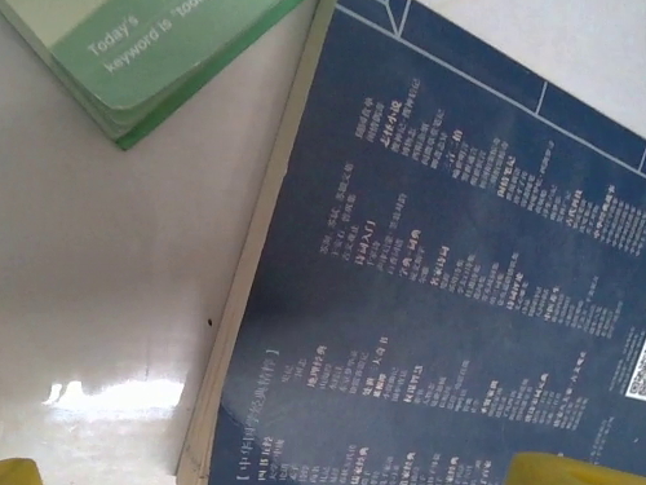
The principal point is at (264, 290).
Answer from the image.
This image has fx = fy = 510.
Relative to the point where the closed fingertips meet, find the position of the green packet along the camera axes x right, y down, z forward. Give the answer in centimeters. (-2.1, -7.6, -0.8)
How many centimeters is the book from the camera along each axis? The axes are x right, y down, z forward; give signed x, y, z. (5.4, 1.2, 14.2)
